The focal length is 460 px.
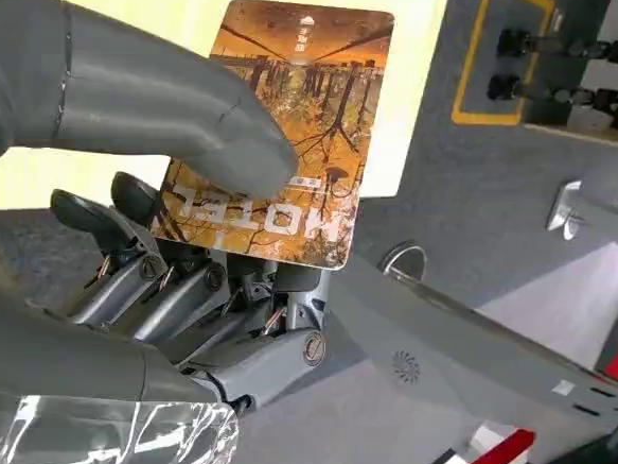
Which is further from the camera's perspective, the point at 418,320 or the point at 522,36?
the point at 522,36

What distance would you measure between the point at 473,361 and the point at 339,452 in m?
1.458

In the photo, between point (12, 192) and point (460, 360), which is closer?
point (12, 192)

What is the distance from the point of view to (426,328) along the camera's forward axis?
130.8 cm

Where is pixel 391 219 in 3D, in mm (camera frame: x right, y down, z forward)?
(343, -52, 1940)

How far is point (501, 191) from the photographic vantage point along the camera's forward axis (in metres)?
2.543

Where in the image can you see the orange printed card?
(283, 125)

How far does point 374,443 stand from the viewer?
258.1cm

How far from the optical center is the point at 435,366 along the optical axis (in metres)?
1.226

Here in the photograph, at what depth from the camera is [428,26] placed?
0.454m

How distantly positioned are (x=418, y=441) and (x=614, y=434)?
2.288 meters

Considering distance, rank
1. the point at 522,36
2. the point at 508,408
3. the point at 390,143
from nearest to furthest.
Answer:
1. the point at 390,143
2. the point at 508,408
3. the point at 522,36

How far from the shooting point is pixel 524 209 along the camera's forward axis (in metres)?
2.816

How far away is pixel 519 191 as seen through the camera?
2.689 meters

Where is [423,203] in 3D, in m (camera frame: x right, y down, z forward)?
(0.503, -0.126, 2.058)

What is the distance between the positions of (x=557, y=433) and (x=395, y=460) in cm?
212.0

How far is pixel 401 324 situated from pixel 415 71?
968mm

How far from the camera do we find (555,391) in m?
1.074
